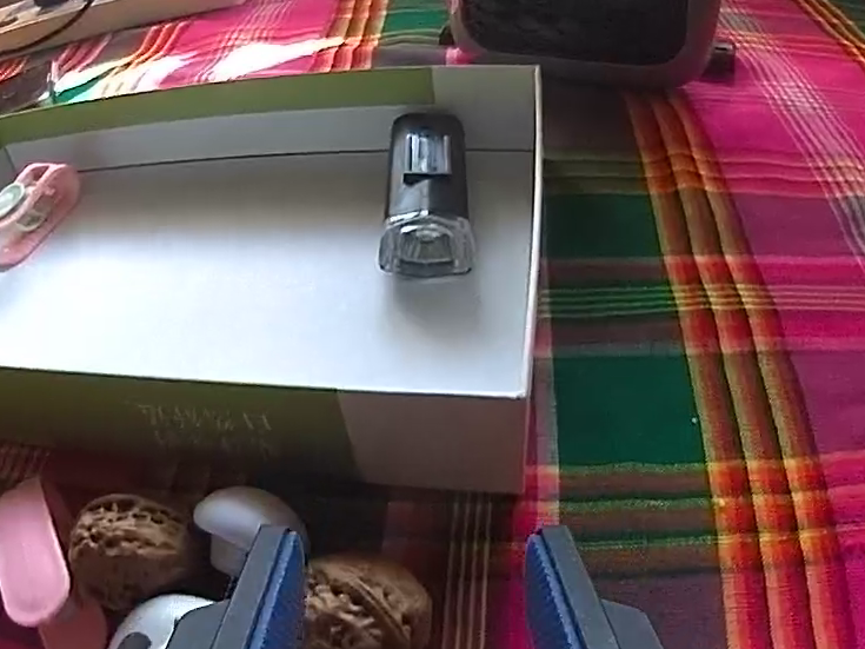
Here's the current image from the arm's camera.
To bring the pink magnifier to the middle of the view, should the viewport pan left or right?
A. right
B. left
B
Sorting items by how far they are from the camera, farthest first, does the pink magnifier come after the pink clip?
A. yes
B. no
B
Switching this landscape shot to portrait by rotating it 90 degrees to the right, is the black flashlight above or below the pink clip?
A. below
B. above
A
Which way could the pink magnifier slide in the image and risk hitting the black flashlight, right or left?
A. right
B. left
A
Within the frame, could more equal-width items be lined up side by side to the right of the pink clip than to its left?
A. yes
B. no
A
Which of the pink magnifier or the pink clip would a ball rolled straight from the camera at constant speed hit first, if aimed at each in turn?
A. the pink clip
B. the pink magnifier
A
